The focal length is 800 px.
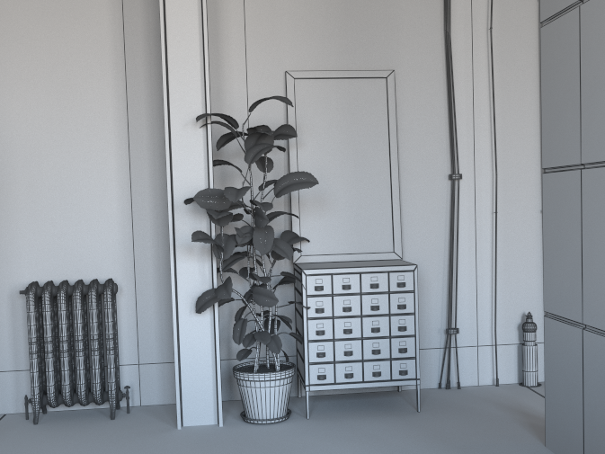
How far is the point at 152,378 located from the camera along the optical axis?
5.92 meters

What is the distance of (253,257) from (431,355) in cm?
171

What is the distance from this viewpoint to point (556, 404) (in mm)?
4399

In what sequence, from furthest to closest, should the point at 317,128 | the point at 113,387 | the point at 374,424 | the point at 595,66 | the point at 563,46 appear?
the point at 317,128
the point at 113,387
the point at 374,424
the point at 563,46
the point at 595,66

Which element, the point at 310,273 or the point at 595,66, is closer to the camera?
the point at 595,66

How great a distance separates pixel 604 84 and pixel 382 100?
2400 millimetres

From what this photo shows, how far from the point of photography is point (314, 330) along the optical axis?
536 centimetres

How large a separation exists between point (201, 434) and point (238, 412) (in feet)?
1.86

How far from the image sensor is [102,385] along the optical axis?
224 inches

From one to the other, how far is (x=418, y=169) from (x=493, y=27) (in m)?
1.23

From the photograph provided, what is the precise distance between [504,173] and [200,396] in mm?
2854

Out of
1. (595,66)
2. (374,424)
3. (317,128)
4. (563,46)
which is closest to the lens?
(595,66)

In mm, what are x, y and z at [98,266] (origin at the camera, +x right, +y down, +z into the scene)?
(-1489, 291, 5869)

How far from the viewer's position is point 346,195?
19.4ft

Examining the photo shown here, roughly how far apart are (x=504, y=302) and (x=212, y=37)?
300 cm

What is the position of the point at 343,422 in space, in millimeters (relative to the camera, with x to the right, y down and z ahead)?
(275, 1302, 5248)

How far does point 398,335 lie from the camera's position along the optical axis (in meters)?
5.41

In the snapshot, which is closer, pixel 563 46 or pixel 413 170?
pixel 563 46

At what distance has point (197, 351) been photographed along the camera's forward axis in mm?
5313

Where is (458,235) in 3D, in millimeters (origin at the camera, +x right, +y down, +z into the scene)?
(1208, 70, 6120)

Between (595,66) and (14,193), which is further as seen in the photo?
(14,193)

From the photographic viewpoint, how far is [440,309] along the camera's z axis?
6.12 m

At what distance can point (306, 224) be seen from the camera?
5.88 metres
